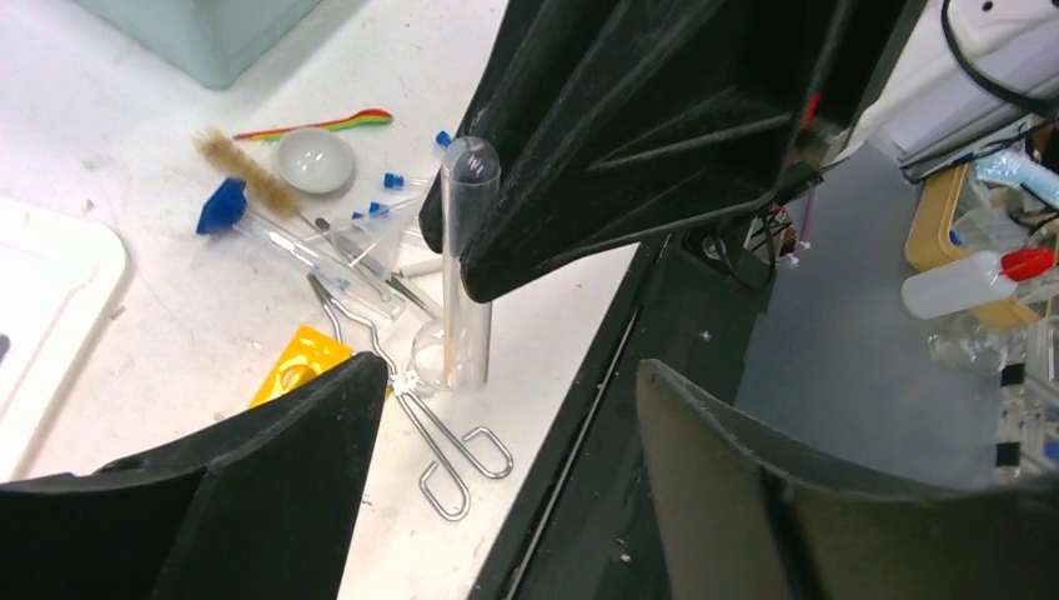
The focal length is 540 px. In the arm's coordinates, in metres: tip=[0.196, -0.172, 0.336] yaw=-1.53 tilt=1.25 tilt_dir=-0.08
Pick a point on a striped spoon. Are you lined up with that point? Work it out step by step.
Striped spoon: at (330, 125)
Going straight down, the gripper lands at: (388, 454)
Offset right in the image ≈ -0.083 m
Offset up in the image ≈ 0.298 m
Image right, in the arm's axes = (cos(yaw), sin(yaw)) = (cos(-1.53), sin(-1.53)) = (0.041, -0.999)
Image up, in the arm's axes = (-sin(yaw), cos(yaw)) = (0.999, 0.041)
Move = offset right × image right + offset up × image up = -0.083 × (0.041, -0.999) + 0.298 × (0.999, 0.041) = (0.294, 0.095) m
Goal = tip + move = (0.196, -0.172) + (0.294, 0.095) = (0.490, -0.077) m
Length of the move = √(0.294² + 0.095²) = 0.309 m
Lined up (within 0.02 m)? 0.309 ≥ 0.02, so no
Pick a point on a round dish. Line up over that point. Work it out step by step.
Round dish: at (315, 160)
Going straight down, the gripper lands at: (388, 454)
Offset right in the image ≈ -0.089 m
Offset up in the image ≈ 0.249 m
Image right, in the arm's axes = (cos(yaw), sin(yaw)) = (cos(-1.53), sin(-1.53)) = (0.041, -0.999)
Image up, in the arm's axes = (-sin(yaw), cos(yaw)) = (0.999, 0.041)
Move = offset right × image right + offset up × image up = -0.089 × (0.041, -0.999) + 0.249 × (0.999, 0.041) = (0.245, 0.099) m
Goal = tip + move = (0.196, -0.172) + (0.245, 0.099) = (0.441, -0.073) m
Length of the move = √(0.245² + 0.099²) = 0.264 m
Lined up before moving (within 0.02 m)? 0.264 ≥ 0.02, so no
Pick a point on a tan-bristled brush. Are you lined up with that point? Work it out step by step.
Tan-bristled brush: at (254, 176)
Going straight down, the gripper lands at: (388, 454)
Offset right in the image ≈ -0.135 m
Offset up in the image ≈ 0.222 m
Image right, in the arm's axes = (cos(yaw), sin(yaw)) = (cos(-1.53), sin(-1.53)) = (0.041, -0.999)
Image up, in the arm's axes = (-sin(yaw), cos(yaw)) = (0.999, 0.041)
Move = offset right × image right + offset up × image up = -0.135 × (0.041, -0.999) + 0.222 × (0.999, 0.041) = (0.216, 0.144) m
Goal = tip + move = (0.196, -0.172) + (0.216, 0.144) = (0.412, -0.028) m
Length of the move = √(0.216² + 0.144²) = 0.260 m
Lined up (within 0.02 m)? 0.260 ≥ 0.02, so no
